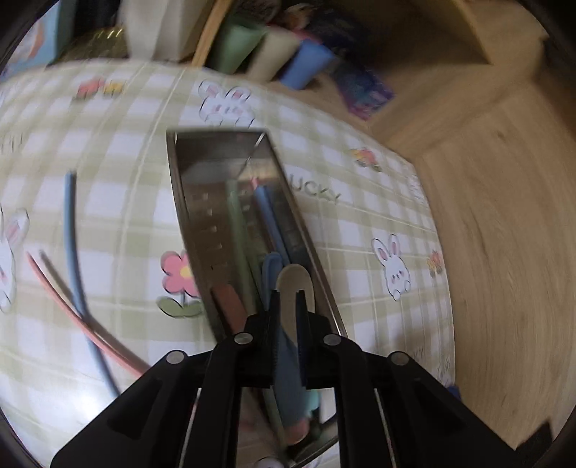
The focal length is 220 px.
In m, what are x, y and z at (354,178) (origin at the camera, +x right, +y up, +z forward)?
(0.102, 0.091, 0.314)

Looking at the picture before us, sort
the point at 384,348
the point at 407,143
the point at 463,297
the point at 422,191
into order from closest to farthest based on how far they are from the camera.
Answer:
the point at 384,348 → the point at 463,297 → the point at 407,143 → the point at 422,191

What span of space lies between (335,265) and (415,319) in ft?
0.599

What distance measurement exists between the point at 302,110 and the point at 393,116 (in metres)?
0.252

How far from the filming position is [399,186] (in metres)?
0.396

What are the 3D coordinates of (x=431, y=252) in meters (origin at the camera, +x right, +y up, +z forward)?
(0.296, -0.026, 0.382)

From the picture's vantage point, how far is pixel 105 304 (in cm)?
11.6

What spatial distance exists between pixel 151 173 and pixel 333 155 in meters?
0.248

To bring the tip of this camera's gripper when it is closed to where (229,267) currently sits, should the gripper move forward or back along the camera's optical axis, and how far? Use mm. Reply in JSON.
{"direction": "forward", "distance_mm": 46}

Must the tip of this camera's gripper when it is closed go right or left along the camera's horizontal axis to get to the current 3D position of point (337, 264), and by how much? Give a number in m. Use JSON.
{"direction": "right", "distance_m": 0.056}

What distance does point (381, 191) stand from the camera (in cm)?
34.5

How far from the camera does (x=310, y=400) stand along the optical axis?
0.464 feet

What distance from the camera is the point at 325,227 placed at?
24.7 centimetres

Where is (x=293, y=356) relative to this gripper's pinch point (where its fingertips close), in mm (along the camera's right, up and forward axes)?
(6, -51, 17)

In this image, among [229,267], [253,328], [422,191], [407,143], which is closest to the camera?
[253,328]

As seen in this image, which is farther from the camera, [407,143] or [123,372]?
[407,143]

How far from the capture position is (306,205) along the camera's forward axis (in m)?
0.243

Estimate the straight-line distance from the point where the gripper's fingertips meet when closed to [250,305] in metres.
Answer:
0.056

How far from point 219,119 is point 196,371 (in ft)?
0.824

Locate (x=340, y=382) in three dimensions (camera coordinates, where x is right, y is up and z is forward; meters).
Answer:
(0.016, -0.043, 0.055)

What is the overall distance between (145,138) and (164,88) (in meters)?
0.096

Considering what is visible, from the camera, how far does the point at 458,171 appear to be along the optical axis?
1.261 feet

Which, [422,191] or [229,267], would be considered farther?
[422,191]

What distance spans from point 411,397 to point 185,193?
0.662ft

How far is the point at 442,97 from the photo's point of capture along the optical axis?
295 millimetres

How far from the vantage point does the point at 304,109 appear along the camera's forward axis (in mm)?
320

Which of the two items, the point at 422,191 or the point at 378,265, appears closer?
the point at 378,265
